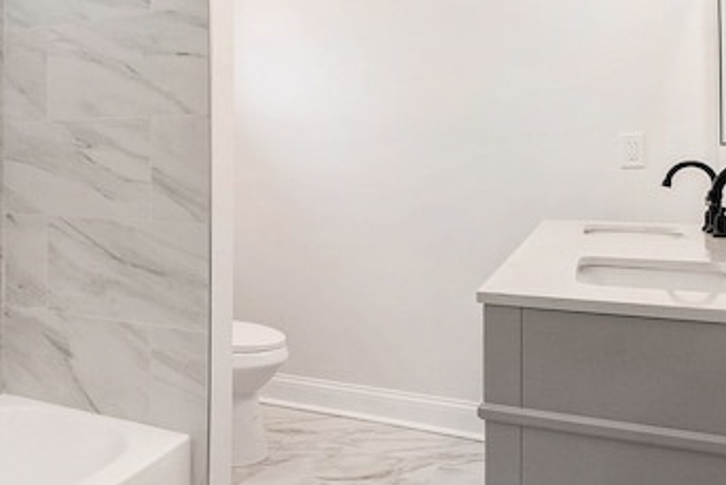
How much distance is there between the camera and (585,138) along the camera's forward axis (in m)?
2.75

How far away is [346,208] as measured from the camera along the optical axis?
3057 mm

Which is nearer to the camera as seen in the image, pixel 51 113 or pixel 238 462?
pixel 51 113

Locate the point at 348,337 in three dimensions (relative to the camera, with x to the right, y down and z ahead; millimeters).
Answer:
(-77, 402, 3112)

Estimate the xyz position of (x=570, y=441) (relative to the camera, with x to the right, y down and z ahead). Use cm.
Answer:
(34, 33, 129)

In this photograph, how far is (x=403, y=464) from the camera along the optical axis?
2646 millimetres

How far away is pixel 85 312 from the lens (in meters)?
2.01

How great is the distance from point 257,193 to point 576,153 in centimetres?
136

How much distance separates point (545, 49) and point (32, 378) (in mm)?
2174

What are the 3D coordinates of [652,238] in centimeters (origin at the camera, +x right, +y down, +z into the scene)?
(88, -3, 234)

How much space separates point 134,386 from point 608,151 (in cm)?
188

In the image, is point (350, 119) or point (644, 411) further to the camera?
point (350, 119)

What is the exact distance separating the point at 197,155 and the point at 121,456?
0.79 metres

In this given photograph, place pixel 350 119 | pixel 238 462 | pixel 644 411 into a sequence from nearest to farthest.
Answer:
1. pixel 644 411
2. pixel 238 462
3. pixel 350 119

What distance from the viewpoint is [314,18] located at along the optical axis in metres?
3.01

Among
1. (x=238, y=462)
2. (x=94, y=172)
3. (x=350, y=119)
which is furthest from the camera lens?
(x=350, y=119)

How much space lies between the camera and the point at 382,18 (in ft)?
9.55

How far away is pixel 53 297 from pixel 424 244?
1.51m

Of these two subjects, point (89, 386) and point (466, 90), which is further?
point (466, 90)

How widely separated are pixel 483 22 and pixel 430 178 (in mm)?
659

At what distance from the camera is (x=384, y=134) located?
117 inches

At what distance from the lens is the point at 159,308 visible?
193 centimetres

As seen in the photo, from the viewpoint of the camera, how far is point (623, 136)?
271 cm
